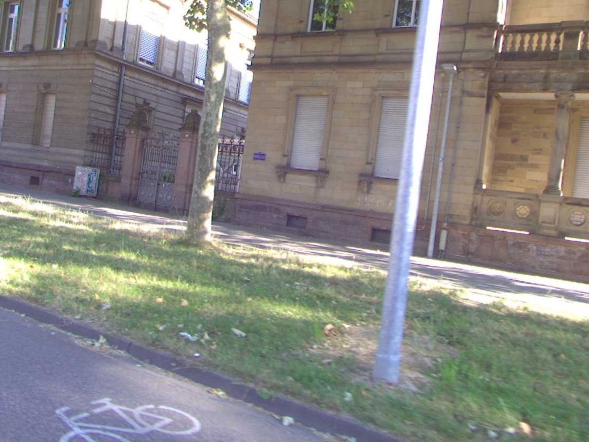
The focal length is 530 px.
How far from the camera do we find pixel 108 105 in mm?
20322

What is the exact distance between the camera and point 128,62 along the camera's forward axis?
2052cm

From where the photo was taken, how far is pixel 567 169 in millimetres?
13618

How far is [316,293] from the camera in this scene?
276 inches

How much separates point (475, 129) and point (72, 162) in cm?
1479

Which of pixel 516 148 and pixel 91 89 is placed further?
pixel 91 89

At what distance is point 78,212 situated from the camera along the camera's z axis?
14.4 metres

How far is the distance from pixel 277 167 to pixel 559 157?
7.23 metres

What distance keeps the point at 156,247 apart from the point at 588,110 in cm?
1101

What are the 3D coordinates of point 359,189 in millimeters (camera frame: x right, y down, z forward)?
(1728, -807, 14232)

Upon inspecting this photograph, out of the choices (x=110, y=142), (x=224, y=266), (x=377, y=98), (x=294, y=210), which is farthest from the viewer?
(x=110, y=142)

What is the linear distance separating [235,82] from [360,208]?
1554cm

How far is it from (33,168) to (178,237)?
1394 centimetres

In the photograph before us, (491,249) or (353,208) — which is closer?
(491,249)

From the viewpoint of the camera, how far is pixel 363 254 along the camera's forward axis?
40.1ft

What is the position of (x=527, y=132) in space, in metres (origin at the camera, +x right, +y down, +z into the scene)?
(6.10, -2.25, 14.10)

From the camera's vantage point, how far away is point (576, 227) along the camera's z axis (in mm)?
11943

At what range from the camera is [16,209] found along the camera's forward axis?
12760mm

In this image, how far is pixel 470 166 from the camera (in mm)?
12874

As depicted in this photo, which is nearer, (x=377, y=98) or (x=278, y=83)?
(x=377, y=98)

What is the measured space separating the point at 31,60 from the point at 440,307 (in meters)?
20.8

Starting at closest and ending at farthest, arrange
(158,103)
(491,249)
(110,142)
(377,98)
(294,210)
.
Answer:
(491,249) < (377,98) < (294,210) < (110,142) < (158,103)

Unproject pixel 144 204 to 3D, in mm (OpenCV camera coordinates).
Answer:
(-5302, -560, 18442)
